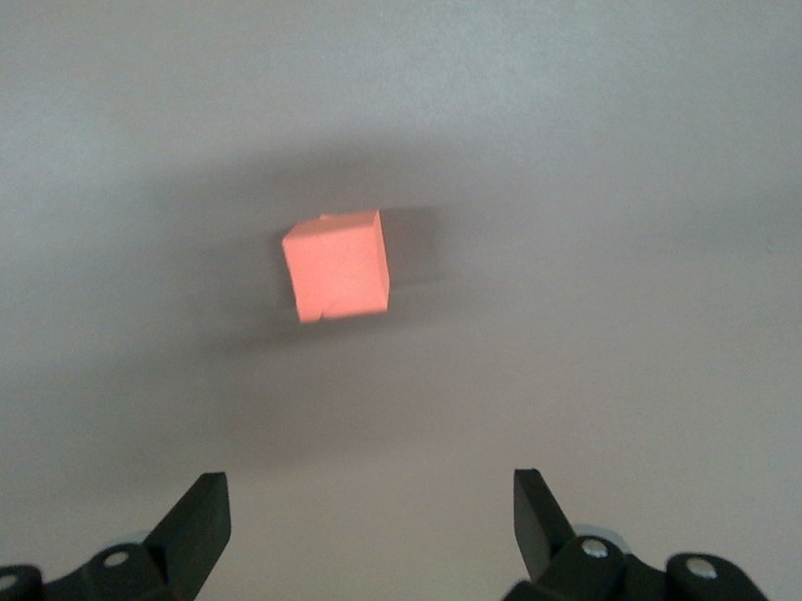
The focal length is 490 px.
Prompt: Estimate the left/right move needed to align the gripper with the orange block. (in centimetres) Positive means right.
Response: -3.4

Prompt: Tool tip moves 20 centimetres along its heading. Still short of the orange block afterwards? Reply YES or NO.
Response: NO

